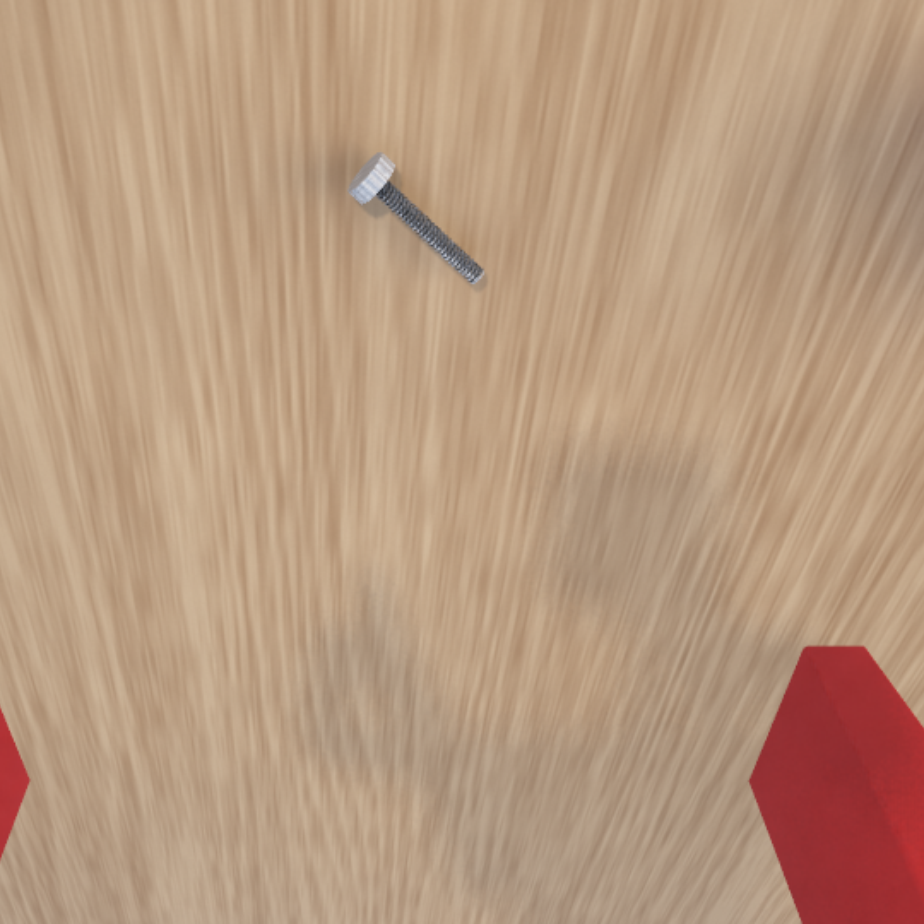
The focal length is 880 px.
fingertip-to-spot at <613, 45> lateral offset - Right by 5 cm.
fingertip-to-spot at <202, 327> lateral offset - Left by 5 cm.
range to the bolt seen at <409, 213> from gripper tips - 14 cm.
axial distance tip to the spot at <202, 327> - 16 cm.
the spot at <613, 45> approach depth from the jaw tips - 15 cm.
